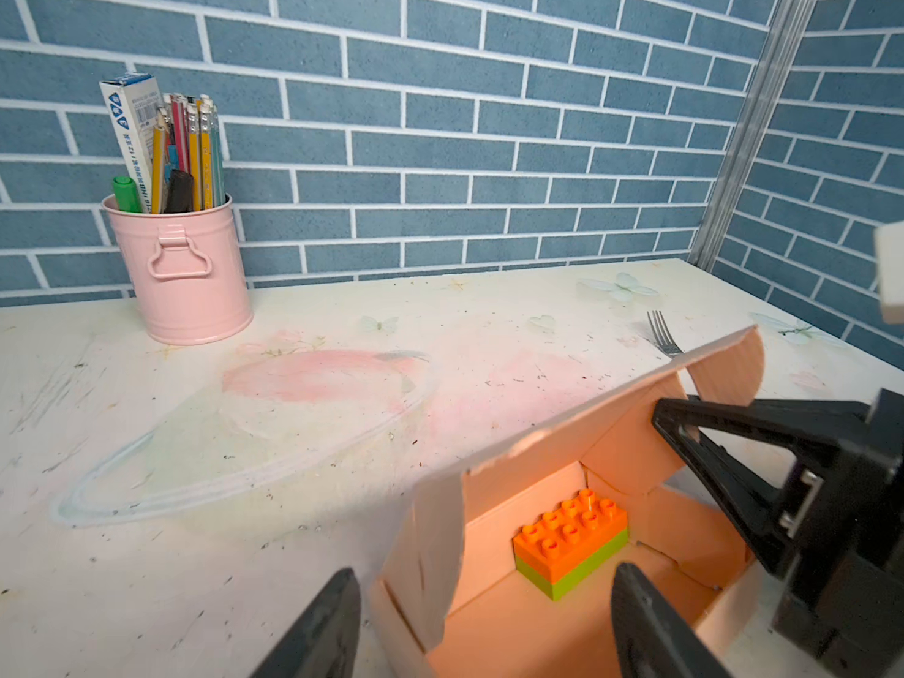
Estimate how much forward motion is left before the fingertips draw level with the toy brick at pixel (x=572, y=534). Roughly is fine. ~4 in
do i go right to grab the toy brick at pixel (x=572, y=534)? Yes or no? Yes
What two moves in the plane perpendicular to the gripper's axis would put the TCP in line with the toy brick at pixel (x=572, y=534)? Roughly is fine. Right 2 in and down 4 in
